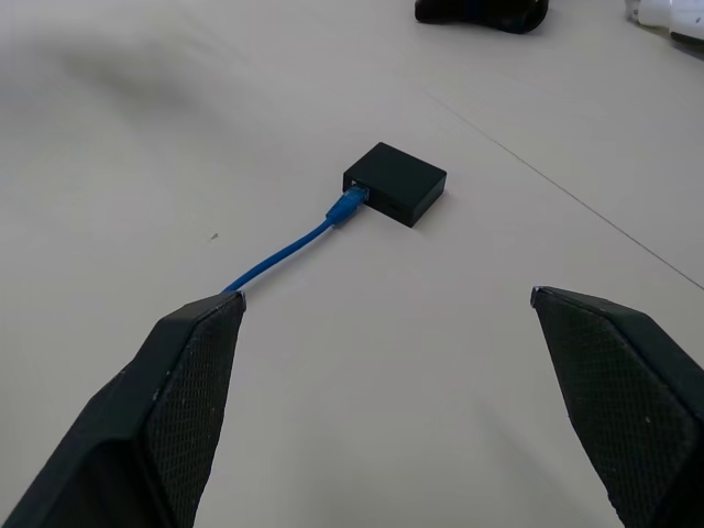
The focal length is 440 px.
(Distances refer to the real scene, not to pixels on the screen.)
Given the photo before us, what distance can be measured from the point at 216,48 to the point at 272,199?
0.709 feet

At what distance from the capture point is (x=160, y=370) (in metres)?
0.065

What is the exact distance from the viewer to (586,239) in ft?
0.923

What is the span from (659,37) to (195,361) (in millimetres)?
583

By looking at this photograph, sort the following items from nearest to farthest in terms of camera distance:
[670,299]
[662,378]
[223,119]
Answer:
[662,378] → [670,299] → [223,119]

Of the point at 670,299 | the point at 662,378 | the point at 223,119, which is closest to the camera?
the point at 662,378

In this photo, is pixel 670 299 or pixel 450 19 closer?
pixel 670 299

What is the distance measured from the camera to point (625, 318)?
7.6cm

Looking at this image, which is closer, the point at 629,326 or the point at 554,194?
the point at 629,326

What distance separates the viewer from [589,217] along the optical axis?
29.4 cm

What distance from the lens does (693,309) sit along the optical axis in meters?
0.248

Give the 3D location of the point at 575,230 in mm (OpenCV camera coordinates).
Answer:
(152, -22, 285)

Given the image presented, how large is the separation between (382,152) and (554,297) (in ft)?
0.709

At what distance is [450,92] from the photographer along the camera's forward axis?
381 mm

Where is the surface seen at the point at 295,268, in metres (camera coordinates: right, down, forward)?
(-0.030, 0.003, 0.254)

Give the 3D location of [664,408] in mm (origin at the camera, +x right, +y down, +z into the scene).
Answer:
(46, 21, 62)

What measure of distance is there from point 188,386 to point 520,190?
11.42 inches

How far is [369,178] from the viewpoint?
27.7 cm

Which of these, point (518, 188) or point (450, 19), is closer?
point (518, 188)

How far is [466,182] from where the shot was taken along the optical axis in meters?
0.310

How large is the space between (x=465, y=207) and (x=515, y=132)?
0.105 metres

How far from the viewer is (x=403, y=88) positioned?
384mm
